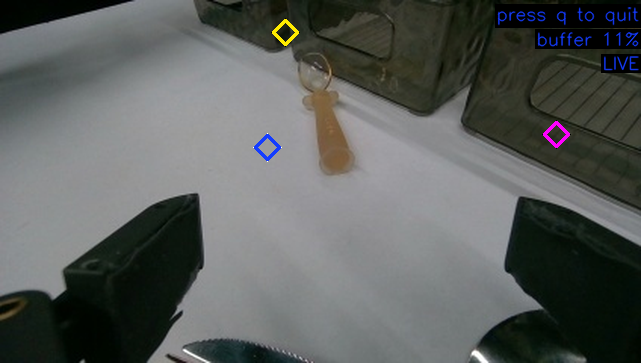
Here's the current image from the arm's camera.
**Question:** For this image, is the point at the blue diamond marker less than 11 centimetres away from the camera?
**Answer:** no

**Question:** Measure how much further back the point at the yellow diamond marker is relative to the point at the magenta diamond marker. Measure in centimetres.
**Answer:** 14.5

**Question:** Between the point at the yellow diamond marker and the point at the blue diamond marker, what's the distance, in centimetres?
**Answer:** 15.7

